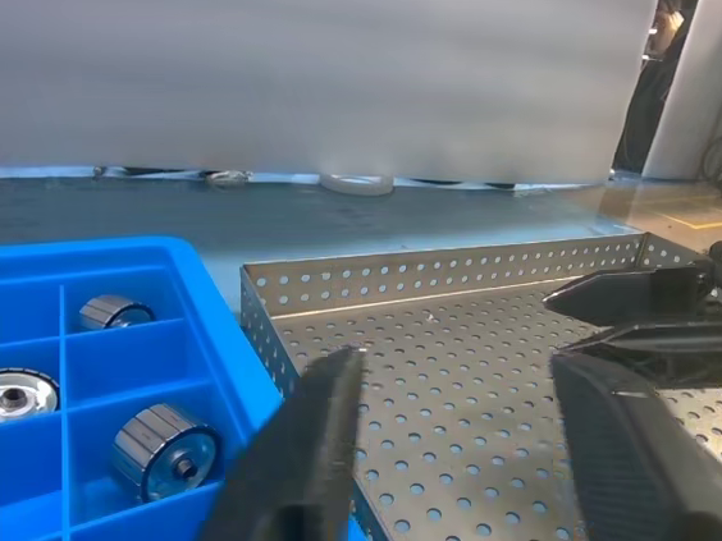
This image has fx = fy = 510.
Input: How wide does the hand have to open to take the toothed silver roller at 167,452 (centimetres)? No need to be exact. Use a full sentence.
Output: From the image, the width of the toothed silver roller at 167,452 is estimated at 4 centimetres.
